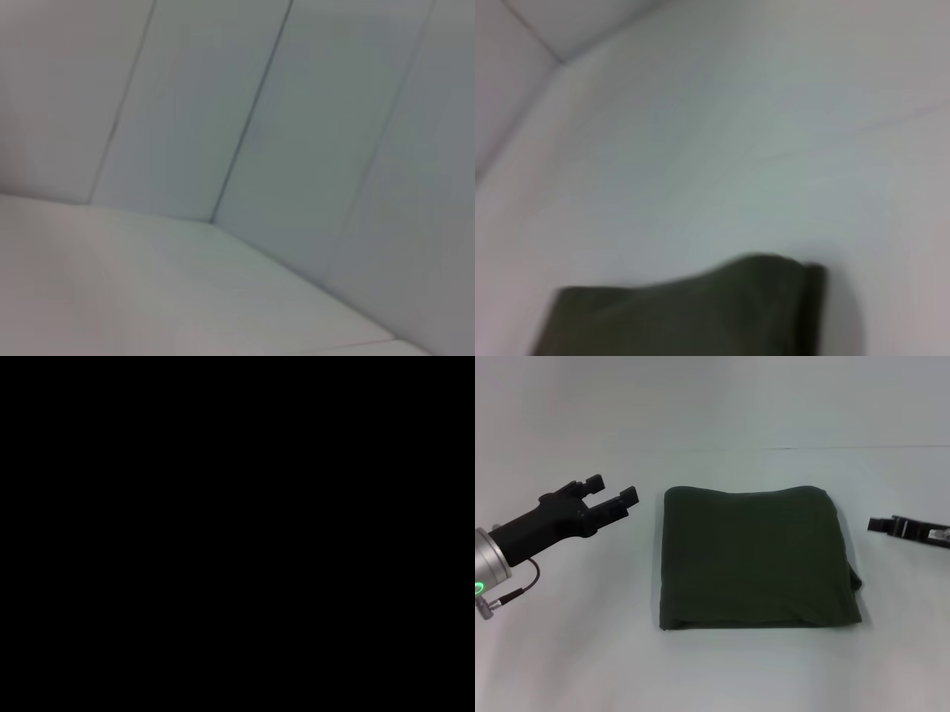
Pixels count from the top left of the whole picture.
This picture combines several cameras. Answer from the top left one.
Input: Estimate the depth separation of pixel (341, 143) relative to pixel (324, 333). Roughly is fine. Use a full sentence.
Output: Subtracting the depth of pixel (324, 333) from that of pixel (341, 143) gives 307 millimeters.
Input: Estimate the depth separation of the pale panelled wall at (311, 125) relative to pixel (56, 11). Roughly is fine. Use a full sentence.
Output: Subtracting the depth of pixel (56, 11) from that of the pale panelled wall at (311, 125) gives 276 millimeters.
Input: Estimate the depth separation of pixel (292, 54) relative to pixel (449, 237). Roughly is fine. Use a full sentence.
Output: Subtracting the depth of pixel (449, 237) from that of pixel (292, 54) gives 338 millimeters.
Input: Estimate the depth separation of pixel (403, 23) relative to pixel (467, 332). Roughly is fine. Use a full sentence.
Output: Subtracting the depth of pixel (467, 332) from that of pixel (403, 23) gives 198 millimeters.
